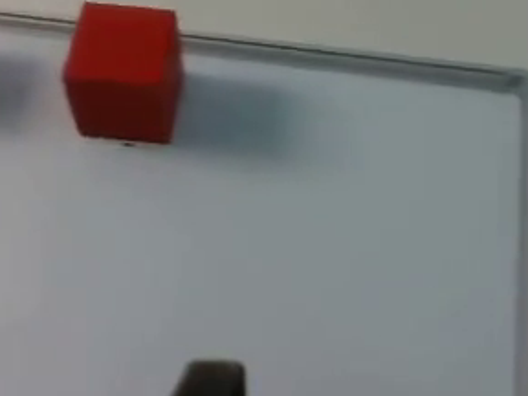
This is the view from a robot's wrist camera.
**Question:** How wide is the red cube at (121, 70), for grasping purposes?
**Answer:** Around 6.1 cm across.

**Question:** How far does the camera sit from the red cube at (121, 70)?
**Answer:** The depth is 53.4 cm.

